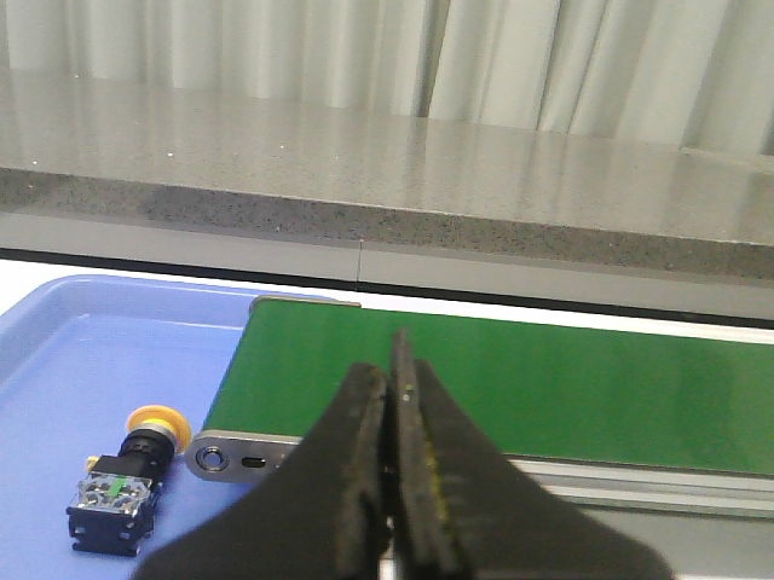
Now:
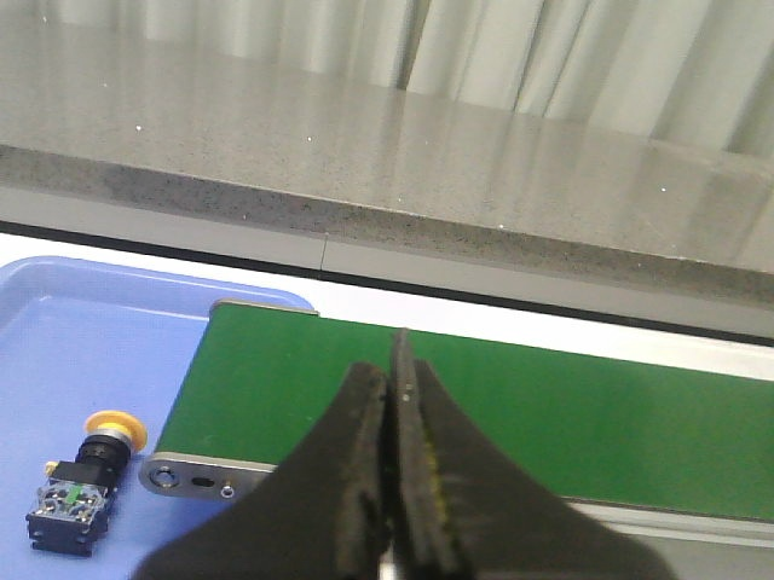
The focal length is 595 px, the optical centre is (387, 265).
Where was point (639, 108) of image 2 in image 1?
[665, 116]
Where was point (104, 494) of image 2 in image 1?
[148, 486]
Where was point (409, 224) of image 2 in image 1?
[445, 224]
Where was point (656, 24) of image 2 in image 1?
[673, 32]
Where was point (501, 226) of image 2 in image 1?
[540, 220]
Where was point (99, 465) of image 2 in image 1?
[143, 459]
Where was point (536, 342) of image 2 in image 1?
hidden
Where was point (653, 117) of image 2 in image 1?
[681, 125]
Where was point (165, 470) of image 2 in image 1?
[212, 450]
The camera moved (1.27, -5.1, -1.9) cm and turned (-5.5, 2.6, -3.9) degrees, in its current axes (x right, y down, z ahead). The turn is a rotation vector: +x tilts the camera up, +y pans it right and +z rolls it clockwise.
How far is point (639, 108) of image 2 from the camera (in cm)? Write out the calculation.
Match in image 1: (665, 116)
Lens distortion: small
Without the rotation = (665, 116) rotated by (5.5, -2.6, 3.9) degrees = (651, 76)
Parallax in y = 76 - 108 = -32 px
Pixels from centre = 76 - 265 = -189 px
Depth = (focal length · move down - pixels from centre · move ahead) / parallax = (595 · (-5.1) - (-189) · (-1.9)) / (-32) = (-3034.5 - 359.1) / (-32) = -3393.6 / (-32) = 106.0 cm
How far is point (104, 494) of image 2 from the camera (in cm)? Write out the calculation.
Match in image 1: (148, 486)
Lens distortion: small
Without the rotation = (148, 486) rotated by (5.5, -2.6, 3.9) degrees = (111, 409)
Parallax in y = 409 - 494 = -85 px
Pixels from centre = 409 - 265 = 144 px
Depth = (focal length · move down - pixels from centre · move ahead) / parallax = (595 · (-5.1) - 144 · (-1.9)) / (-85) = (-3034.5 - (-273.6)) / (-85) = -2760.9 / (-85) = 32.5 cm
